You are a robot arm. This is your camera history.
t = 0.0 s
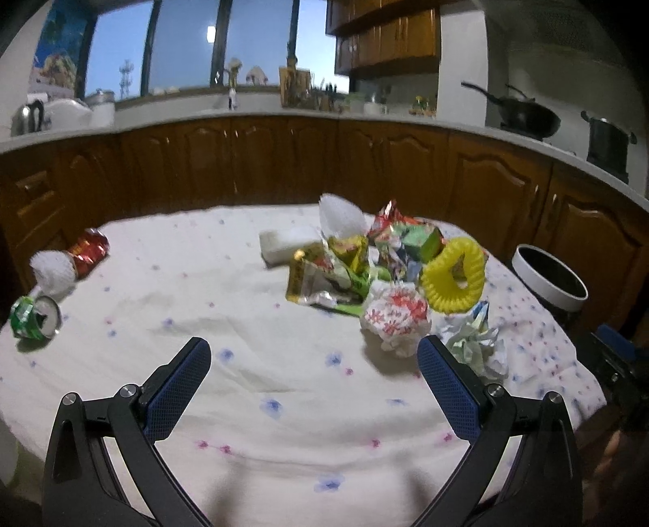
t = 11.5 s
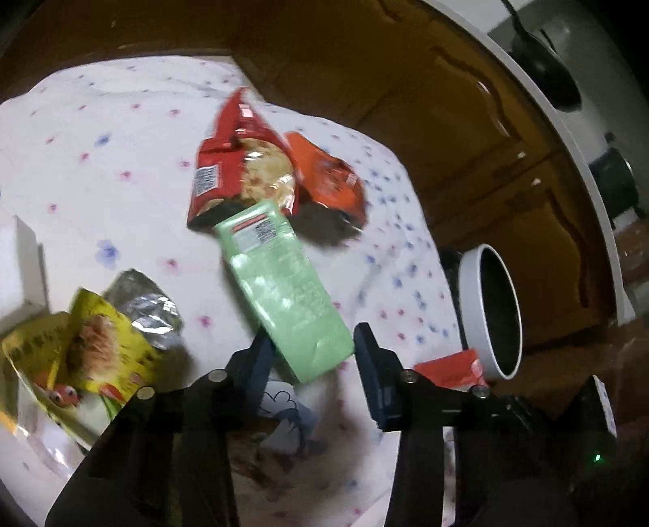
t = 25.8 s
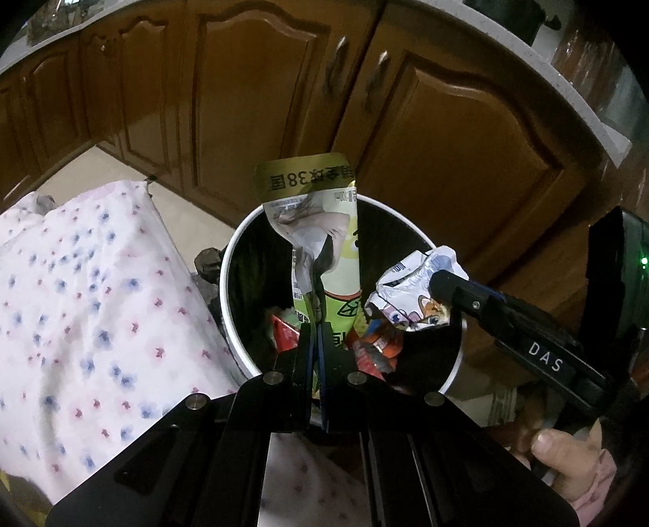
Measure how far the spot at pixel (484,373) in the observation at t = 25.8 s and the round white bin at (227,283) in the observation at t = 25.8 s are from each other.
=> They're about 31.0 inches apart.
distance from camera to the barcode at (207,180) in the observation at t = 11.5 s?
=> 4.9 inches, roughly.
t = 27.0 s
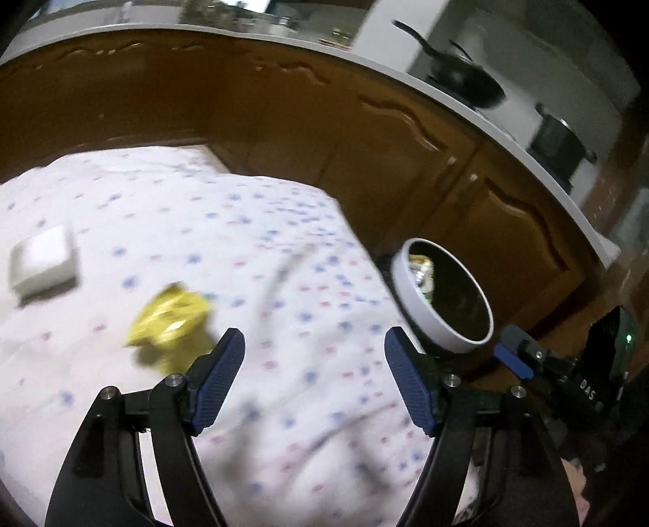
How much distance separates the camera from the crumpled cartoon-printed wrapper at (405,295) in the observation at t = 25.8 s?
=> 6.4 inches from the camera.
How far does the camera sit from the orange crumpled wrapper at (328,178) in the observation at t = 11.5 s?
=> Roughly 6.2 inches.
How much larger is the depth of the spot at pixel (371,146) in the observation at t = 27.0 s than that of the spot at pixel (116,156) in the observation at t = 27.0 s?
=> That's about 12.7 inches.
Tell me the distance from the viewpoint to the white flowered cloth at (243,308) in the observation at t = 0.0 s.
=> Roughly 10.1 inches from the viewpoint.
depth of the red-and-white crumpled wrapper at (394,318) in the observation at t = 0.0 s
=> Looks like 7.8 inches.
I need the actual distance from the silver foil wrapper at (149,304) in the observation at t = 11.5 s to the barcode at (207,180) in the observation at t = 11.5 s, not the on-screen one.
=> I get 2.8 inches.
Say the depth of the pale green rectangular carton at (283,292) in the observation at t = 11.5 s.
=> It's about 4.5 inches away.
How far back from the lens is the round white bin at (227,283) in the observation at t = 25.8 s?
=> Looks like 5.8 inches.
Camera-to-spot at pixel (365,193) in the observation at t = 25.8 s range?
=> About 19.2 inches.
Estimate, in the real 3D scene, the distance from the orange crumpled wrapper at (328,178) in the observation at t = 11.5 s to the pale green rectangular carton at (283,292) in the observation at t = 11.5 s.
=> approx 3.3 inches
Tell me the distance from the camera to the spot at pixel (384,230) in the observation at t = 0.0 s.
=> 15.3 inches.
